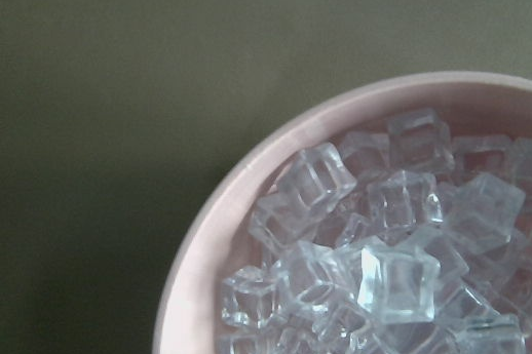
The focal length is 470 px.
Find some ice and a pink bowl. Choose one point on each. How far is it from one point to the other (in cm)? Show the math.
Ice: pixel (480, 222), depth ≈ 18.5 cm
Pink bowl: pixel (478, 102), depth ≈ 17.0 cm
Offset across the image ≈ 4.4 cm
Depth offset = 18.5 − 17.0 = 1.5 cm
Distance = √(offset across the image² + depth offset²) = √(4.4² + 1.5²) = 4.6 cm
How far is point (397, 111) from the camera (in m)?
0.181
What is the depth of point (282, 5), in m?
0.246
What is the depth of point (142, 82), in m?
0.245
